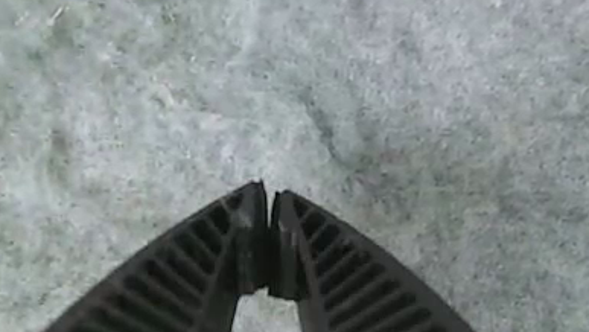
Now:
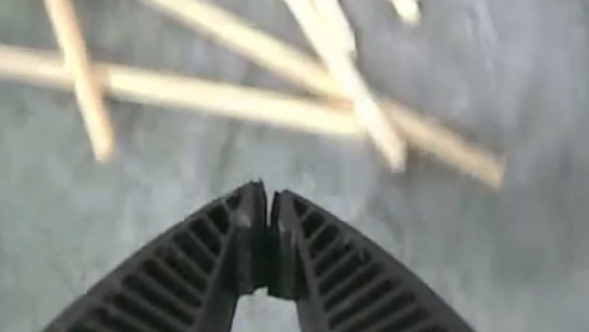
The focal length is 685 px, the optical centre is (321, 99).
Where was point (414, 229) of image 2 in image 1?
out of view
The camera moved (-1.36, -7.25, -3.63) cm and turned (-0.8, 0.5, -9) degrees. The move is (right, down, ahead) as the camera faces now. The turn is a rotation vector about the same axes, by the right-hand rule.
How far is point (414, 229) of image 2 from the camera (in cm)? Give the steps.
In image 1: out of view, so can't triangulate
Depth by eye ≈ 19.6 cm
